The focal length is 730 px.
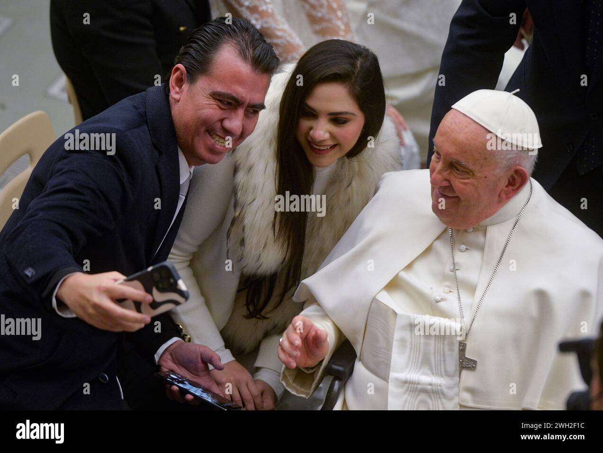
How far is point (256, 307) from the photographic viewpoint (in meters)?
2.71

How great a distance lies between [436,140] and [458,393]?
0.77 meters

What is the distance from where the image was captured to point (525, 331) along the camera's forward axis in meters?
2.22

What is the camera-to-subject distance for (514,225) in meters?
2.34

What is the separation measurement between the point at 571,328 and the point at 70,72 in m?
2.21

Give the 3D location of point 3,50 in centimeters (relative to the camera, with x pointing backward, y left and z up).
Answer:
(-539, 220, 129)

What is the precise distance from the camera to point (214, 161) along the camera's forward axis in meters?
2.31

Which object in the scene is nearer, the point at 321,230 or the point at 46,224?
the point at 46,224

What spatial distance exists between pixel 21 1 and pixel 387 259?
4651mm

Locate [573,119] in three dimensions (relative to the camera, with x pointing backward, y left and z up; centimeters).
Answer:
(-255, -95, 37)

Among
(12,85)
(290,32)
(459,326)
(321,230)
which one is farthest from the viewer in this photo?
(12,85)

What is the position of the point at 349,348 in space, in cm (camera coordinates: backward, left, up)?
(-249, -16, -41)

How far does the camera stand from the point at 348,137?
8.18ft

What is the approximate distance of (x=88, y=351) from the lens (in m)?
2.20

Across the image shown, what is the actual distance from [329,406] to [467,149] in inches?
35.8

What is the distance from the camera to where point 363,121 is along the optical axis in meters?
2.53

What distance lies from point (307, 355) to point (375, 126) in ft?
2.74

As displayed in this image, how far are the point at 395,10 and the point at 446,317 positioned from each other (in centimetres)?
255

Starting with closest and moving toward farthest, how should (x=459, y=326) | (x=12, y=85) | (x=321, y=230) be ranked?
1. (x=459, y=326)
2. (x=321, y=230)
3. (x=12, y=85)

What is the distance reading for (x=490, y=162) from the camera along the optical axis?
216cm

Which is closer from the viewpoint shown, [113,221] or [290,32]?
[113,221]
